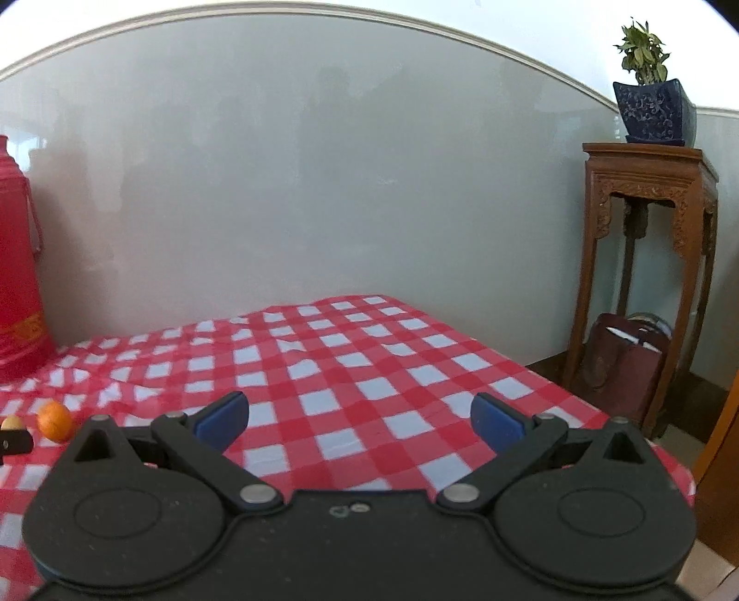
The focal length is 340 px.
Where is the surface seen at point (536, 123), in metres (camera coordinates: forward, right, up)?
(0.655, 0.419, 0.454)

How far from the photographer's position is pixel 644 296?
2.851ft

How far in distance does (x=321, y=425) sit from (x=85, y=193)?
0.51m

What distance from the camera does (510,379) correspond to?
1.006 ft

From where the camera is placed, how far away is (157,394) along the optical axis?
0.29 m

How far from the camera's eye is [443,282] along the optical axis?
671mm

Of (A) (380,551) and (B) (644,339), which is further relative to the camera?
(B) (644,339)

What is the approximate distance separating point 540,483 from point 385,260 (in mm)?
573

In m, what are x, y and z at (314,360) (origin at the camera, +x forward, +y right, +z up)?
(0.372, -0.051, -0.051)

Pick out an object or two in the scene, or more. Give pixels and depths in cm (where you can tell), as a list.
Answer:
- dark maroon bag [624,365]: 57.9 cm
- green plant [654,100]
- carved dark wooden stand [689,223]

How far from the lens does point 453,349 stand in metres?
0.38

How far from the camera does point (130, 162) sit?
410mm

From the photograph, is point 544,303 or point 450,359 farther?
point 544,303

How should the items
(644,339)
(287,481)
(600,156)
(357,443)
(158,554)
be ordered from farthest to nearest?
(644,339), (600,156), (357,443), (287,481), (158,554)

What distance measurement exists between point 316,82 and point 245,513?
1.980 feet

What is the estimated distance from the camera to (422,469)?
0.21 metres

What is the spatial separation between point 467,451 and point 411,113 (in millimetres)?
569

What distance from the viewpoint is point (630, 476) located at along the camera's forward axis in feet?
0.16
